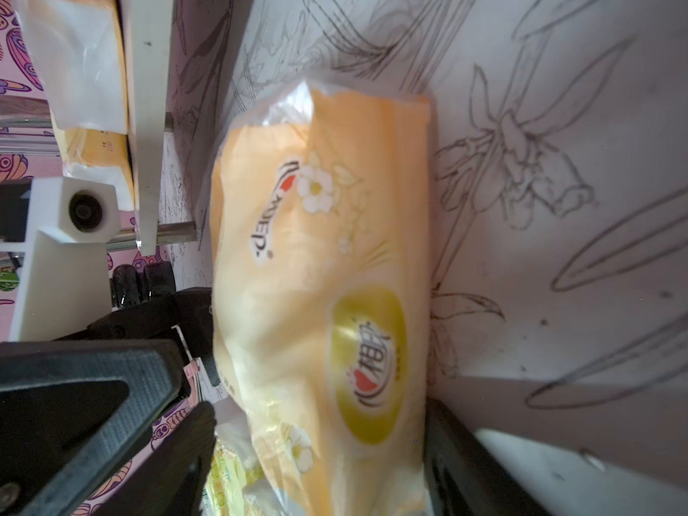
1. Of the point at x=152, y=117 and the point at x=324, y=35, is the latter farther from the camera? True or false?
False
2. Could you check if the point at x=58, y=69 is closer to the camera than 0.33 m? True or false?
True
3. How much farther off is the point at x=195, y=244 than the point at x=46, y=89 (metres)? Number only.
0.238
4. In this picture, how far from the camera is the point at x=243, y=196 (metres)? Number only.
0.083
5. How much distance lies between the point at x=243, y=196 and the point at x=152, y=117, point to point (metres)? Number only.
0.128
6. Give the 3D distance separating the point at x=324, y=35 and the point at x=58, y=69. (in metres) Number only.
0.147
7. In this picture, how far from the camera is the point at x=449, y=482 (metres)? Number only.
0.086
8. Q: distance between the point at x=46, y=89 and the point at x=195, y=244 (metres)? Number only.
0.251
